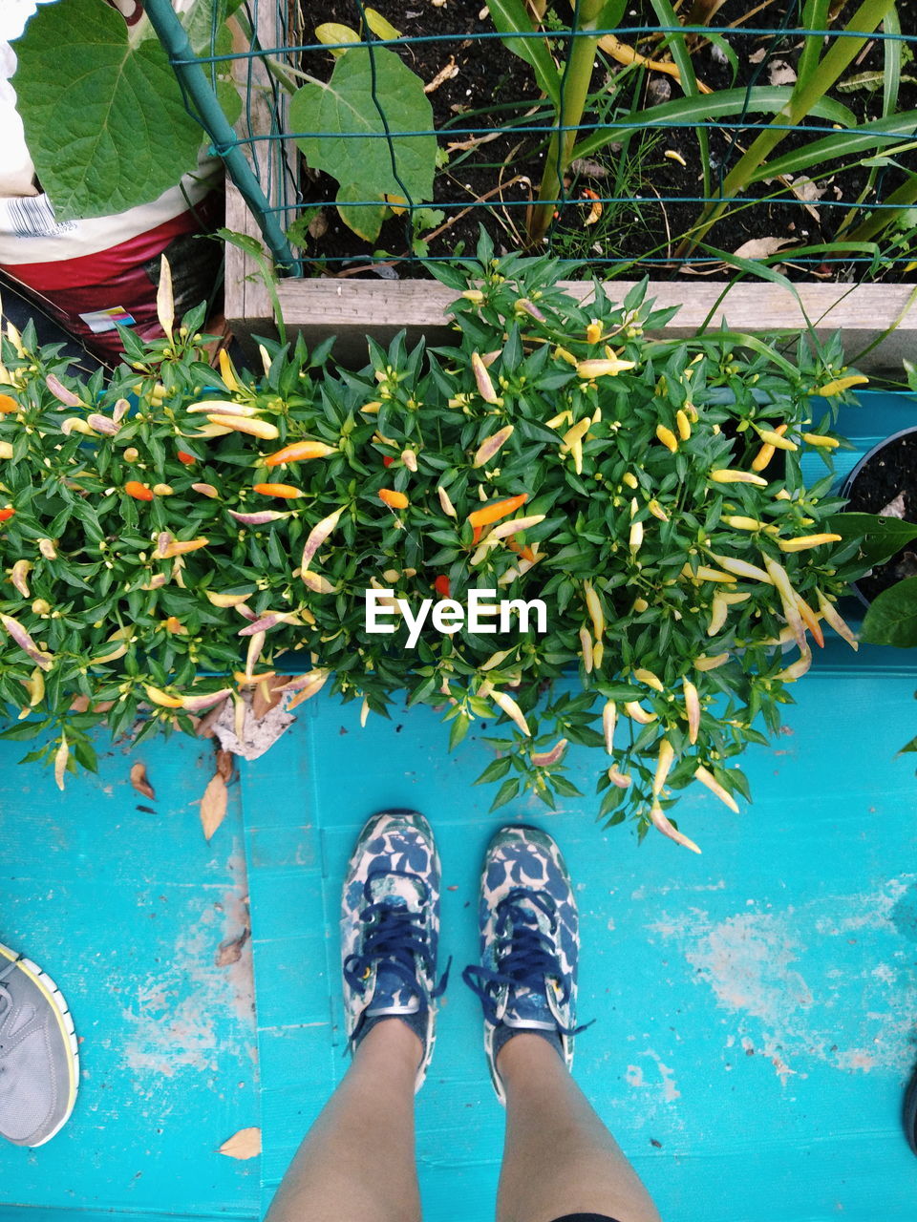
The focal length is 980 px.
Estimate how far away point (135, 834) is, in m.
1.517
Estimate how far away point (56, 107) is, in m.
0.931
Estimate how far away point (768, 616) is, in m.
1.060
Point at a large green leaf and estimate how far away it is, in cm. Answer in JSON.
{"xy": [366, 135], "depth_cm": 95.3}
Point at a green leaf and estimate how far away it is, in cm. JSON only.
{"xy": [706, 113], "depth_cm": 104.5}
